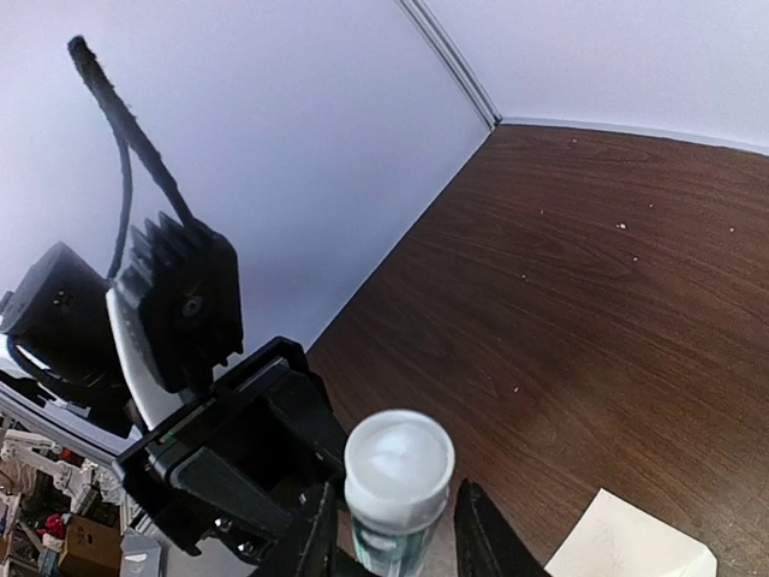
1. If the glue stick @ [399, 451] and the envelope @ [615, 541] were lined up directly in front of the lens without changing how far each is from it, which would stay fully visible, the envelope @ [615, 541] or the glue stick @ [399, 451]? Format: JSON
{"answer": "the glue stick"}
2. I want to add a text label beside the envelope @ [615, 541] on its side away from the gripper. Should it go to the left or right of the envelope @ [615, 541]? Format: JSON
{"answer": "right"}
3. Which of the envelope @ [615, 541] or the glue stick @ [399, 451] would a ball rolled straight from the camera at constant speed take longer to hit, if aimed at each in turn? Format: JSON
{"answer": "the envelope"}
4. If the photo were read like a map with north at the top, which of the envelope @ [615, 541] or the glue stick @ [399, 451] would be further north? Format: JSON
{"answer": "the glue stick"}
